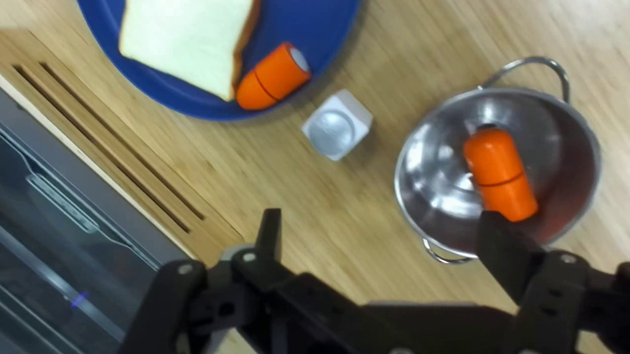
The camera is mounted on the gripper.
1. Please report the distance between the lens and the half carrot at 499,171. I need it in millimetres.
250
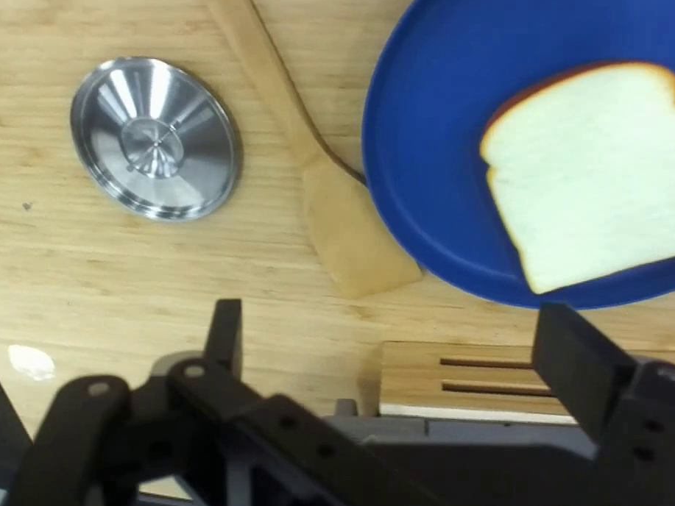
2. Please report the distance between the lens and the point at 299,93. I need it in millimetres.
333
